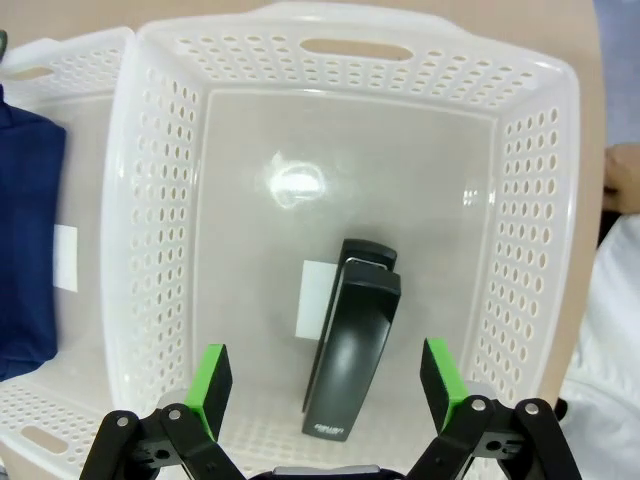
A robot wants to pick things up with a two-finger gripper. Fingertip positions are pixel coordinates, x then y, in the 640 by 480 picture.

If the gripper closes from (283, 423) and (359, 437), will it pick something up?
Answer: No

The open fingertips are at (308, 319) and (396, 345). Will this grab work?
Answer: Yes

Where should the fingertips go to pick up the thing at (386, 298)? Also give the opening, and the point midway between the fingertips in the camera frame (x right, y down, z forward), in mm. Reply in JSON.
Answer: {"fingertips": [[302, 341], [389, 360]], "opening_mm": 51, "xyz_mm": [15, 59, 200]}

